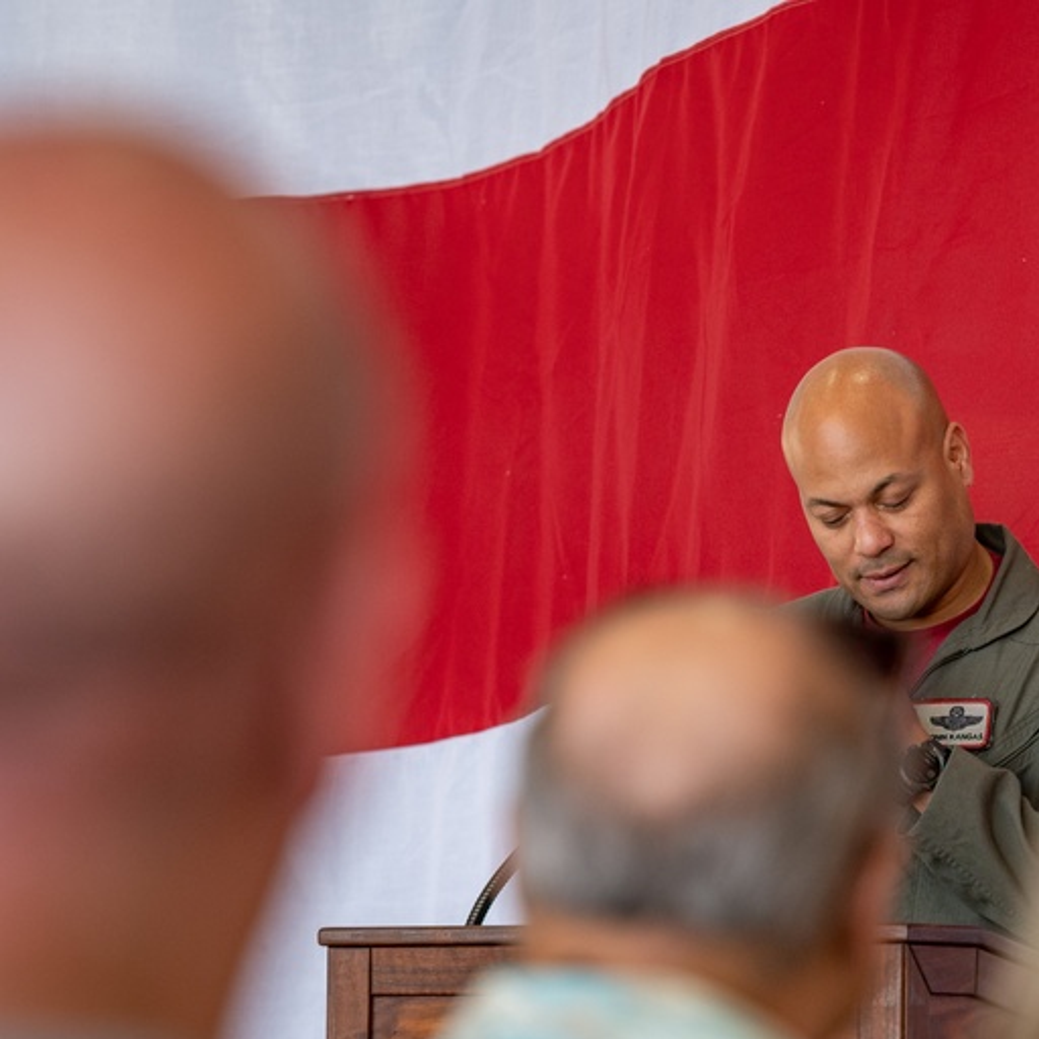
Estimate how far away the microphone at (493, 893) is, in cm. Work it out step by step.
Edge pixels: (515, 853), (469, 926)
Actual size parallel to the image plane ≈ 7.4 cm
Size in the image = √((515 - 469)² + (926 - 853)²) = 86 px
Focal length ≈ 5980 px
Depth = focal length · actual size / size in the image = 5980 · 7.4 / 86 = 514.6 cm
